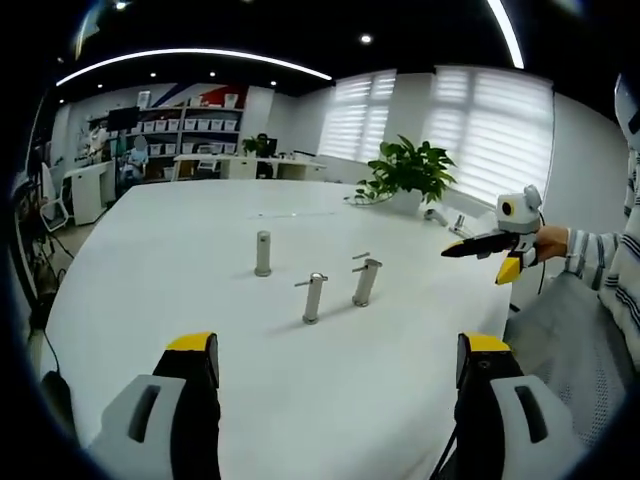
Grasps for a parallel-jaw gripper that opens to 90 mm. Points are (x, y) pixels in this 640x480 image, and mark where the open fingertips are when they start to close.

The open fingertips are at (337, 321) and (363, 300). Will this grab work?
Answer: No

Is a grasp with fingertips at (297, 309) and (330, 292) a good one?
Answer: Yes

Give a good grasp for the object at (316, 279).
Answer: [[285, 303], [336, 295]]

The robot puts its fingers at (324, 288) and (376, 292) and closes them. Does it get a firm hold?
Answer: No

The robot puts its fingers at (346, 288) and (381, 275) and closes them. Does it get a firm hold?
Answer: Yes

